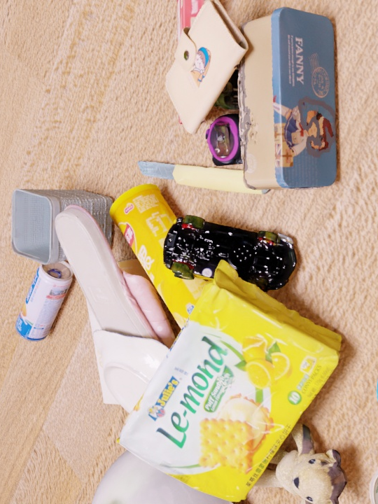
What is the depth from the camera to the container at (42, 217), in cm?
88.1
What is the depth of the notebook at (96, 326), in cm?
90.5
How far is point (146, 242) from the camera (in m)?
0.747
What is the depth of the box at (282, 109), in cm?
63.9
